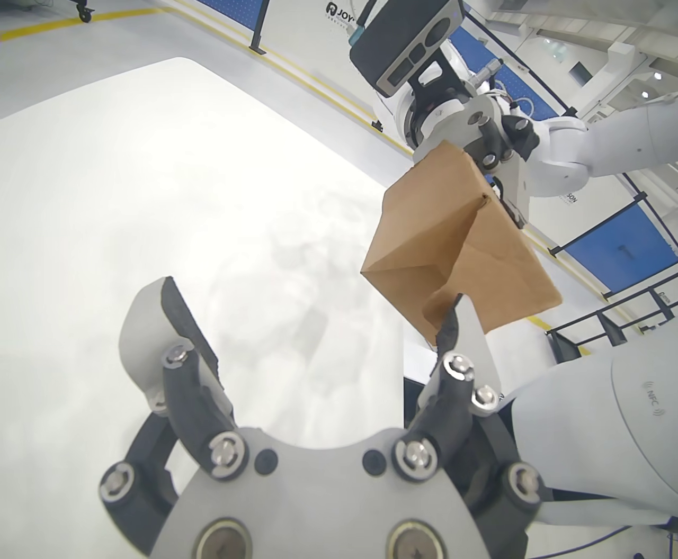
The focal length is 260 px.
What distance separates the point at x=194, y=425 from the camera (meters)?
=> The depth is 0.063 meters.
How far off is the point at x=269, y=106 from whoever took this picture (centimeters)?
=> Depth: 188.0 centimeters.
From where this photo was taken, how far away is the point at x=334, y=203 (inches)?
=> Close to 19.5 inches.
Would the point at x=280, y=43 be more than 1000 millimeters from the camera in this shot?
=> yep
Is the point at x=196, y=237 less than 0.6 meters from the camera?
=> yep
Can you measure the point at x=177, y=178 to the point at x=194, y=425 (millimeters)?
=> Close to 370 millimeters.
